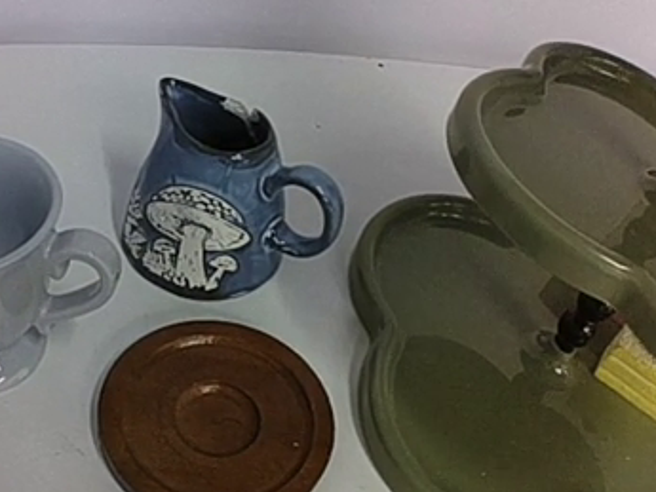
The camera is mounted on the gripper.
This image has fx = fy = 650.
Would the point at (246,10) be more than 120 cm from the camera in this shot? no
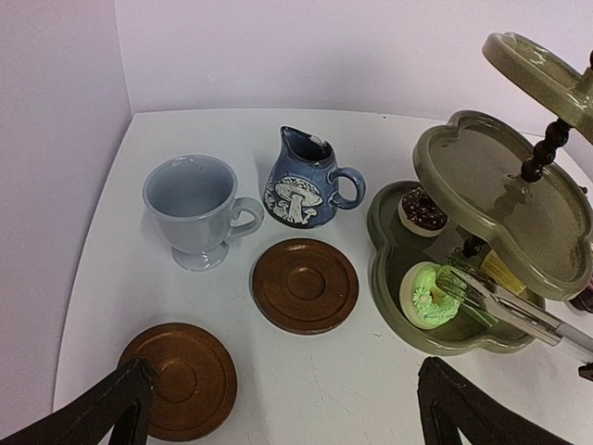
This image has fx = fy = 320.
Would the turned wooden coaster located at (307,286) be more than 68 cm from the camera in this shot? no
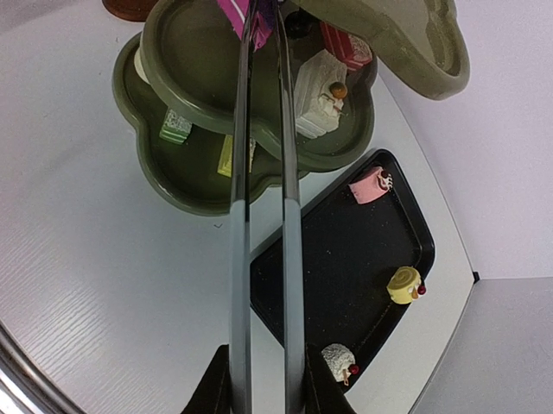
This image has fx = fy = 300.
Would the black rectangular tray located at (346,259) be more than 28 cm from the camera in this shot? yes
